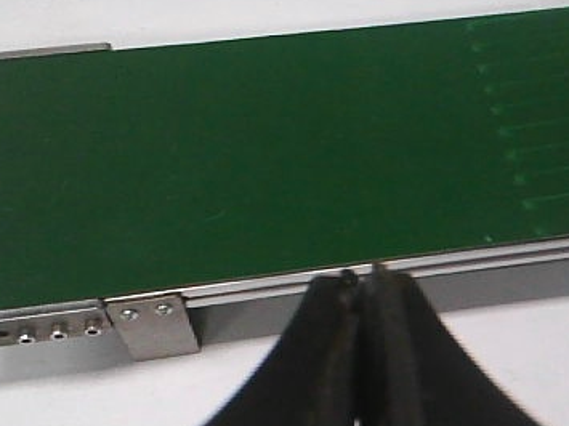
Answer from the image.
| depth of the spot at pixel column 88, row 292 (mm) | 365 |
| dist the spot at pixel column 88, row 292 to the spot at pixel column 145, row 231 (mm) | 37 |
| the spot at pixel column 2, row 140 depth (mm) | 410 |
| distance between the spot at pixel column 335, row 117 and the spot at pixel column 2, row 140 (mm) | 168 |
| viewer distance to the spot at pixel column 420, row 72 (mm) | 420 |
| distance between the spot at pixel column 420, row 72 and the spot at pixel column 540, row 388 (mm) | 177 |
